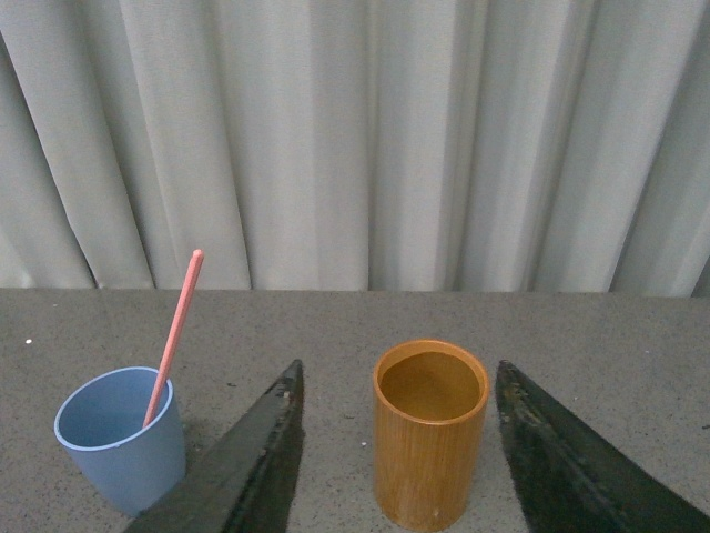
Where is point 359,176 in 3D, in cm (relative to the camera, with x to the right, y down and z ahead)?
(0.6, -12.2, 56.3)

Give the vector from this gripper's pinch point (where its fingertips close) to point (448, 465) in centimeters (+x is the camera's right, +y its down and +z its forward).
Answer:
(5.6, 11.1, 20.3)

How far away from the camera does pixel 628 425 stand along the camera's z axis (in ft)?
1.40

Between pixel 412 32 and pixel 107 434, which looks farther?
pixel 412 32

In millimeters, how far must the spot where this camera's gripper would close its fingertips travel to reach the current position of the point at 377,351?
432

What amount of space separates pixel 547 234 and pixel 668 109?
207 mm

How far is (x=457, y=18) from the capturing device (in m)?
0.46

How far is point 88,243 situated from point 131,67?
24.3 centimetres

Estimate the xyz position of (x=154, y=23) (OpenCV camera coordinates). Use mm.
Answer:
(-206, -254, 449)

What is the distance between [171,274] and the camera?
64.6 centimetres

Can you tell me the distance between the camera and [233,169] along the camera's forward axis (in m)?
0.57

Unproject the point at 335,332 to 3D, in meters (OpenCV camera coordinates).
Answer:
(-0.025, 0.076, 0.555)

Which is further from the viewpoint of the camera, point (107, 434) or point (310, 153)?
point (310, 153)

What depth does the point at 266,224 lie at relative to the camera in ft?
1.99

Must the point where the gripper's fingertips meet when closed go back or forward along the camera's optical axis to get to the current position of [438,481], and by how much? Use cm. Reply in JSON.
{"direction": "forward", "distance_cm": 20.8}

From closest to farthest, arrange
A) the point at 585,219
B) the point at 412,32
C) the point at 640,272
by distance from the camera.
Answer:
the point at 412,32
the point at 585,219
the point at 640,272

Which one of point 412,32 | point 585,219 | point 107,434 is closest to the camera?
point 107,434

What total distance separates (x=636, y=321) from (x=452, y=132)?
1.128 feet

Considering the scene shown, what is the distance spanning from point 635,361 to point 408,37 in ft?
1.48

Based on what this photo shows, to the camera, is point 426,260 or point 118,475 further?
point 426,260

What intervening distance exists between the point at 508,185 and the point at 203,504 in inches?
23.06

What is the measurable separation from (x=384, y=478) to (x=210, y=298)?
0.40 metres

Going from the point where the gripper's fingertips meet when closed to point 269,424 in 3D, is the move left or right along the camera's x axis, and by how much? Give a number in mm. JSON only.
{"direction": "left", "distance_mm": 23}

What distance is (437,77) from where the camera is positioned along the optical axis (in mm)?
498

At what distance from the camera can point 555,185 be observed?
23.50 inches

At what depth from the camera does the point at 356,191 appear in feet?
1.87

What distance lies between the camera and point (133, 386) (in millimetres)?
340
